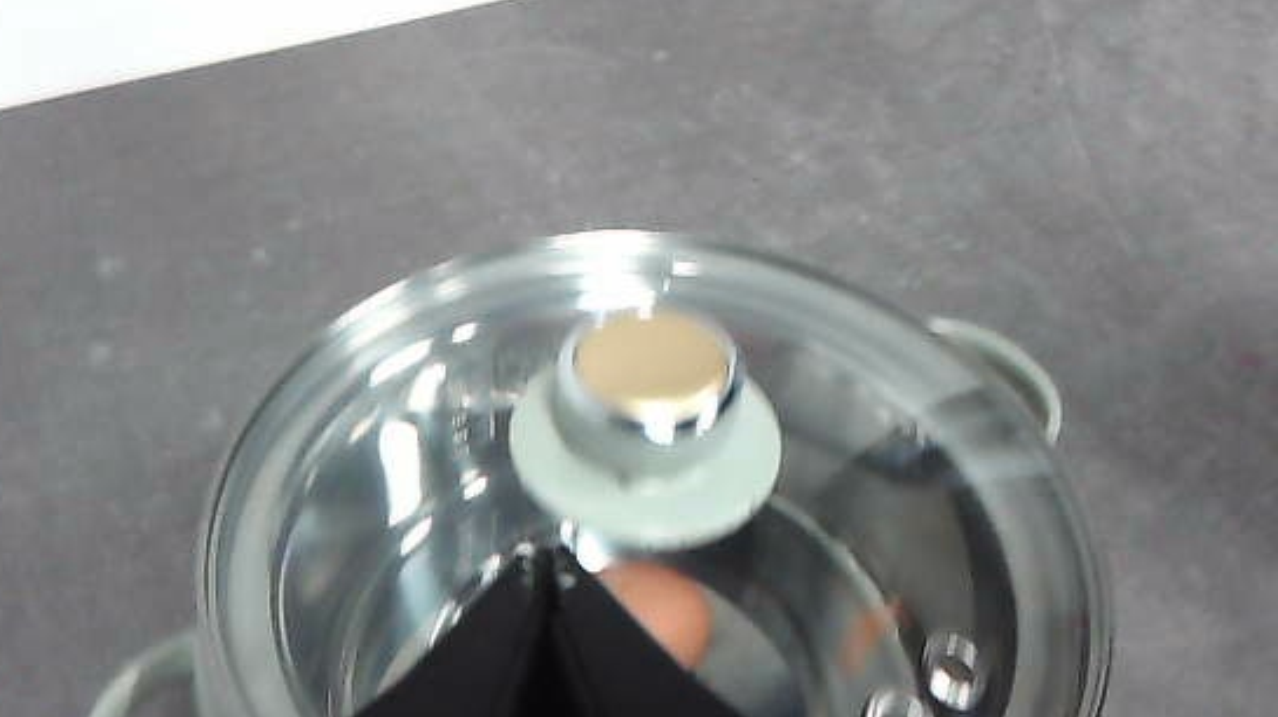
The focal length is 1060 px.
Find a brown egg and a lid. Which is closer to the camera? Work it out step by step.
Brown egg: pixel (671, 610), depth: about 36.8 cm
Lid: pixel (711, 411), depth: about 25.0 cm
Comparison: 25.0 < 36.8
Answer: lid
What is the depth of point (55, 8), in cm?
68.2
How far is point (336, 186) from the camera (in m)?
0.636
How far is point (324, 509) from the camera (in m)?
0.331
